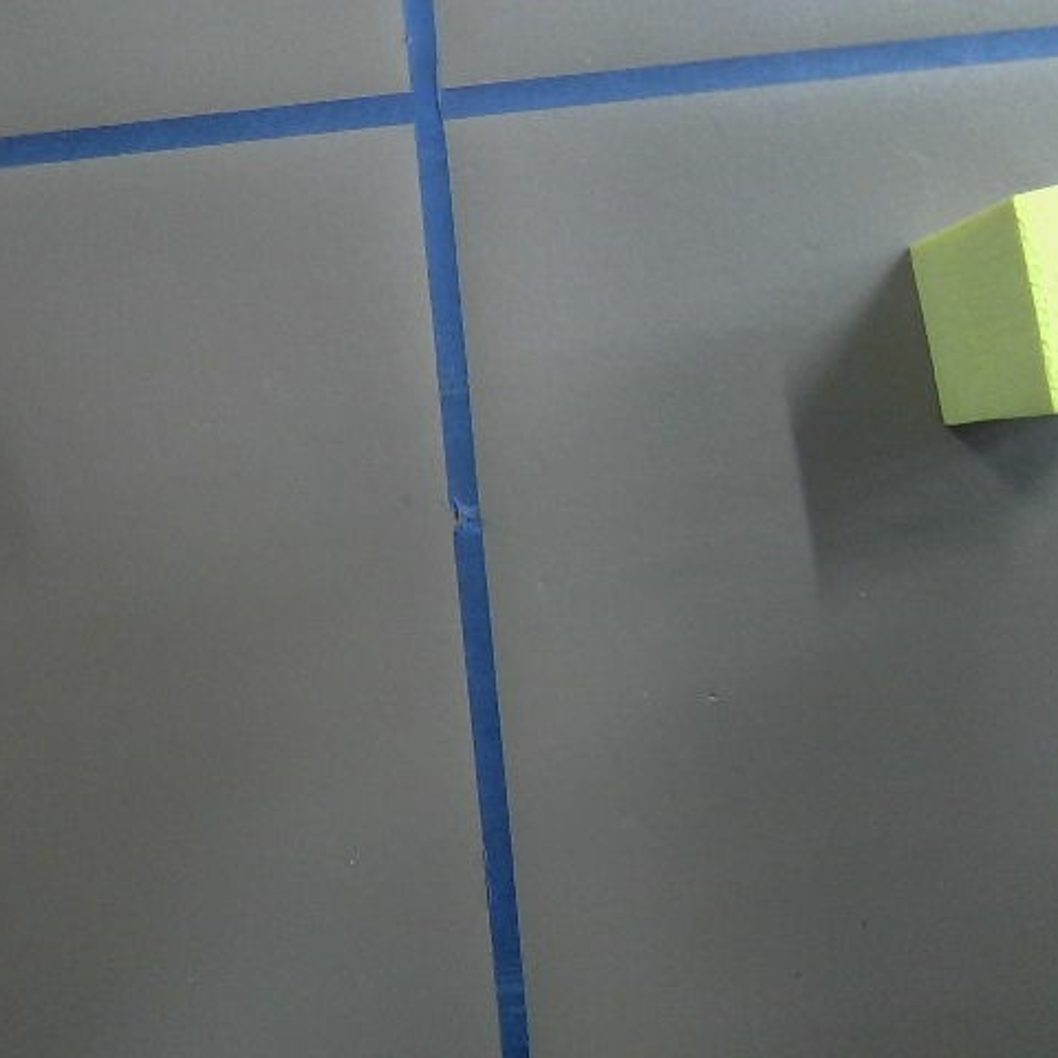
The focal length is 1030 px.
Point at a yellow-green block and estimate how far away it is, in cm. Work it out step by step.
Location: (1019, 281)
Edges: (1011, 198), (1053, 410)
Span in the image = √((1053 − 1011)² + (410 − 198)²) = 216 px
True span ≈ 5.8 cm
Depth = focal length × true span / span in the image = 1030 × 5.8 / 216 = 27.7 cm
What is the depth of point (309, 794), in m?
0.347
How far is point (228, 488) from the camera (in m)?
0.339
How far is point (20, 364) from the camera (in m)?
0.337
